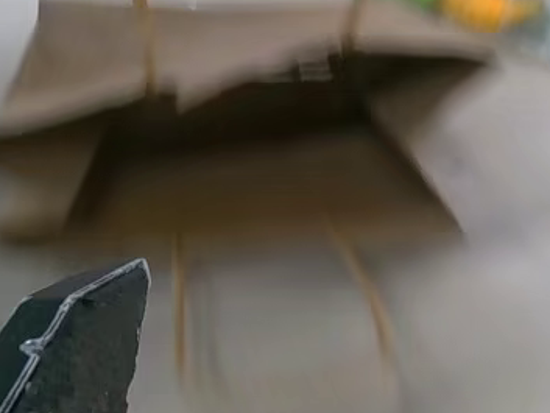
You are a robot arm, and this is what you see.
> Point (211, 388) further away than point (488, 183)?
No
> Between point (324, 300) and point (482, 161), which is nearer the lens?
point (324, 300)
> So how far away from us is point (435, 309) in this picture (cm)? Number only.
25.0
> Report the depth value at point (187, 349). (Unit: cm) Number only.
23.5
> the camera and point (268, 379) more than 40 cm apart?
No
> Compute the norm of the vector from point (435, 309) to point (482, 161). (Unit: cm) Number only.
11.9
